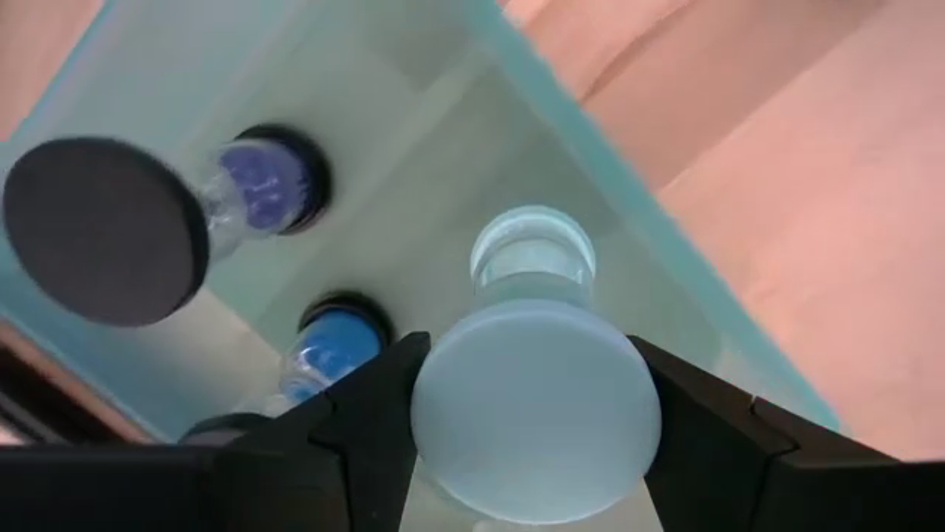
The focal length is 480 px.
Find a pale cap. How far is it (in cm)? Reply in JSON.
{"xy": [535, 429], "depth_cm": 8.0}
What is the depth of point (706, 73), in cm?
18.1
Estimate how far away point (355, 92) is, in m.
0.193
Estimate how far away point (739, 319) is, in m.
0.212
